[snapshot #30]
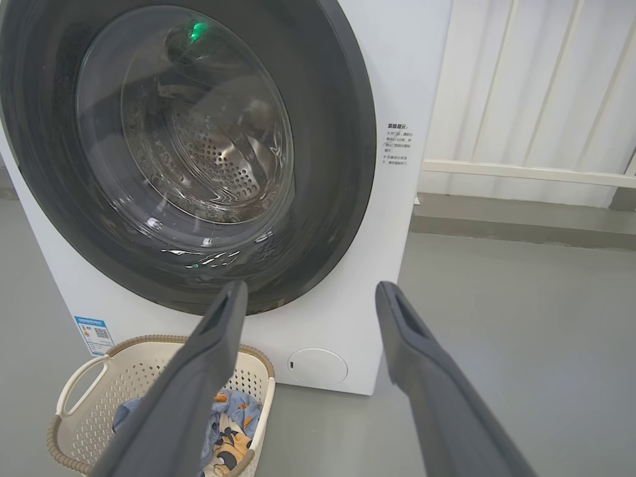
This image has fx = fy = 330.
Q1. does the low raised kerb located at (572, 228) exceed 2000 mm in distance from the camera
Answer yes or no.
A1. No

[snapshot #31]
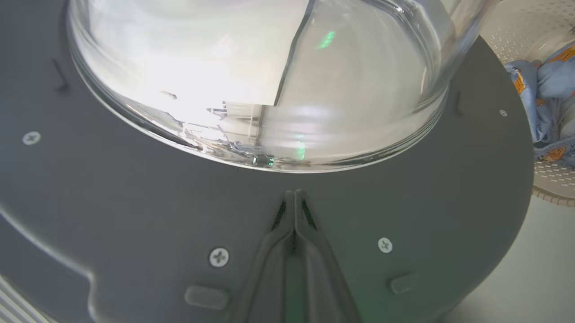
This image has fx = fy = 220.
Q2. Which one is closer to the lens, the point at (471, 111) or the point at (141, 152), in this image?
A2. The point at (141, 152)

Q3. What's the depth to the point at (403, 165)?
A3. Around 122 mm

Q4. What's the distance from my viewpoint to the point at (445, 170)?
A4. Around 124 mm

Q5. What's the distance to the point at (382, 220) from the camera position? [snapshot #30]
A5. Around 423 mm

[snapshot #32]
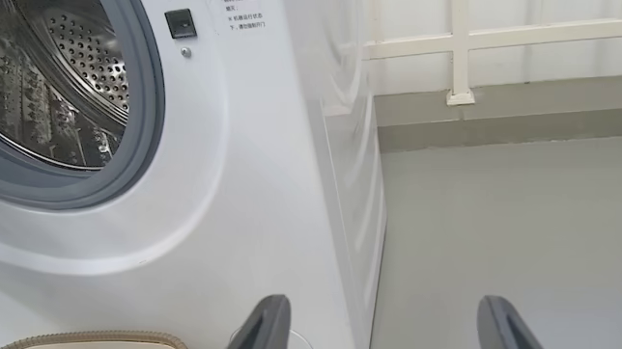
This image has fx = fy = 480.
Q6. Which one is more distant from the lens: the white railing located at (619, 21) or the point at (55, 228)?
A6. The white railing located at (619, 21)

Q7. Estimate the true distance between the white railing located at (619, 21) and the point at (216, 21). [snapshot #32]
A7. Around 982 mm

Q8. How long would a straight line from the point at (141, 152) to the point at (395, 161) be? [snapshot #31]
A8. Around 128 mm

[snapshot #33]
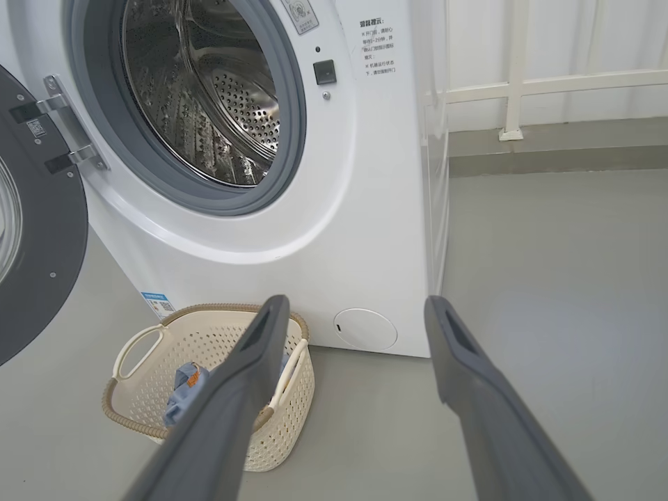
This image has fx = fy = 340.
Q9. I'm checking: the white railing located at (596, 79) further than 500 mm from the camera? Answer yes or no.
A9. Yes

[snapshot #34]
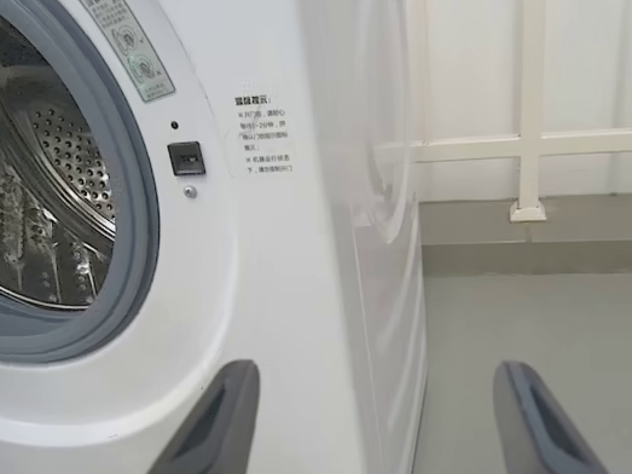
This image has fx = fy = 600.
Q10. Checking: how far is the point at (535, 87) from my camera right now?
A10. Around 1011 mm

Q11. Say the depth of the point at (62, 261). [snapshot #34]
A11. Around 615 mm

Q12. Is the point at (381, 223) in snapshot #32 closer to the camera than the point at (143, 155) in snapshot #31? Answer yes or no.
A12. No

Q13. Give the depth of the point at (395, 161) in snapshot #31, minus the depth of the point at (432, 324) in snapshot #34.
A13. -876 mm

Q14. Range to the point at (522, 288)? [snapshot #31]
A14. Around 383 mm

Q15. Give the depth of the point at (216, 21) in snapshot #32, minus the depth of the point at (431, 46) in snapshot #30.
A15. 60 mm

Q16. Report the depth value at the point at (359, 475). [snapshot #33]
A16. Around 455 mm

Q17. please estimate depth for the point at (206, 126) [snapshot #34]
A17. Around 376 mm

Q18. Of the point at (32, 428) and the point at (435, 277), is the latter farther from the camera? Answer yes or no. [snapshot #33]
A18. No

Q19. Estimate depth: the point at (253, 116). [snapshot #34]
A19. Around 348 mm

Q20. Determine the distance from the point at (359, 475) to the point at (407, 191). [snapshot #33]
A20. Around 372 mm

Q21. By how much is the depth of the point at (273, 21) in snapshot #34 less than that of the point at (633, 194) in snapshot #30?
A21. 902 mm

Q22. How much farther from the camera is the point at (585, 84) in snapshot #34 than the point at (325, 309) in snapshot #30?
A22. 540 mm

